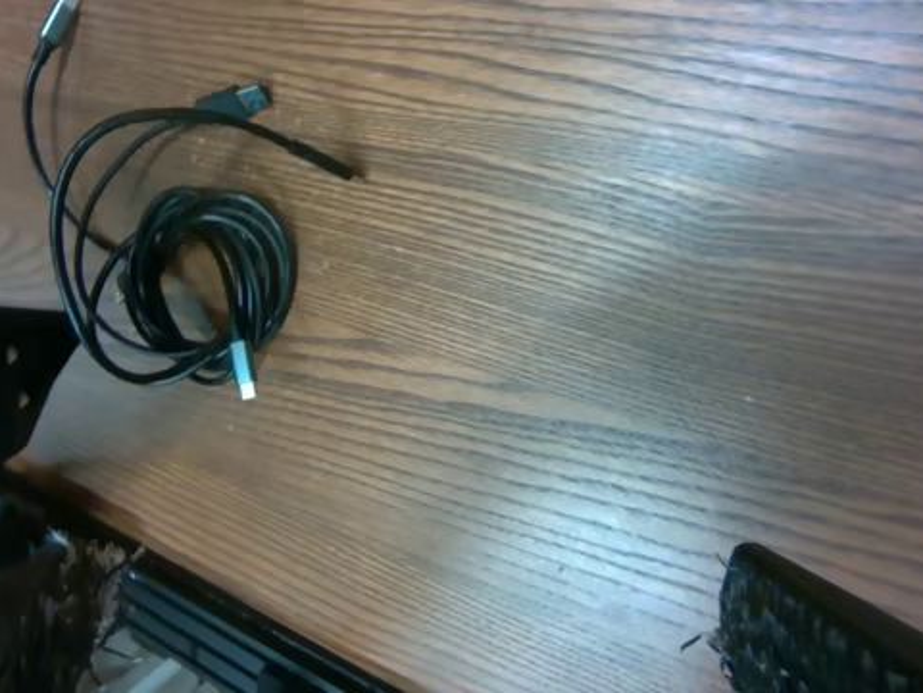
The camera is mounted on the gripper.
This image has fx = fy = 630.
vertical gripper jog to the black USB plug in wrist frame	Up by 0.052 m
